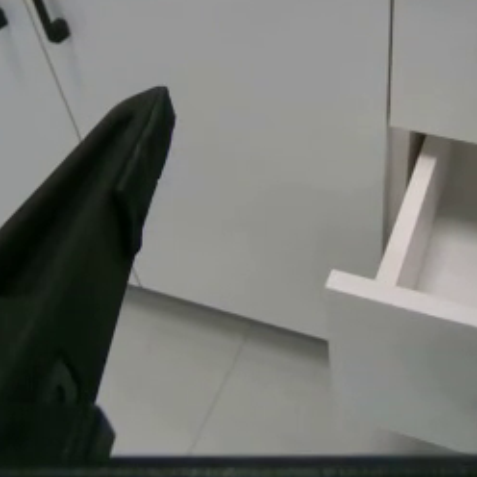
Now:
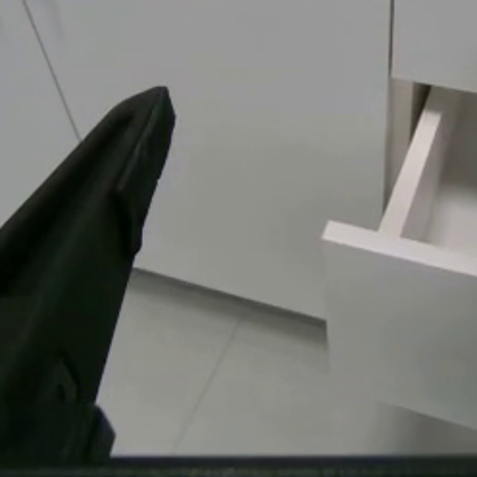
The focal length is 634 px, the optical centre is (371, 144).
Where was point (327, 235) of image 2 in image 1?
[330, 284]
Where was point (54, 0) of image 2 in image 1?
[73, 50]
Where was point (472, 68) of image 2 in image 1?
[465, 120]
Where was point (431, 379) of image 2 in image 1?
[427, 410]
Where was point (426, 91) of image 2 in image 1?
[421, 139]
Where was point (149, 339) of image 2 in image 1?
[158, 356]
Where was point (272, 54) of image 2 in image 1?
[278, 103]
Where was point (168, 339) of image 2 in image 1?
[176, 356]
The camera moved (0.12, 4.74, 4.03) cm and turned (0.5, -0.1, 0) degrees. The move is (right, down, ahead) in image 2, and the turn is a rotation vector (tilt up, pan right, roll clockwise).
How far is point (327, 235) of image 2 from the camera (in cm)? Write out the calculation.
Same point in image 1: (330, 284)
Lens distortion: small
With the camera's turn undone = (330, 284) rotated by (-0.5, 0.1, 0) degrees = (331, 290)
Disparity in y = 290 − 235 = 55 px
Pixels from centre = 290 − 144 = 146 px
Depth = (focal length × move down − pixels from centre × move ahead) ÷ disparity = (634 × 4.74 − 146 × 4.03) ÷ 55 = (3005.16 − 588.38) ÷ 55 = 2416.78 ÷ 55 = 43.9 cm
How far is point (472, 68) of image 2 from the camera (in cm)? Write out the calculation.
Same point in image 1: (465, 120)
Lens distortion: small
With the camera's turn undone = (465, 120) rotated by (-0.5, 0.1, 0) degrees = (466, 126)
Disparity in y = 126 − 68 = 58 px
Pixels from centre = 126 − 144 = -18 px
Depth = (focal length × move down − pixels from centre × move ahead) ÷ disparity = (634 × 4.74 − (-18) × 4.03) ÷ 58 = (3005.16 − (-72.54)) ÷ 58 = 3077.7 ÷ 58 = 53.1 cm
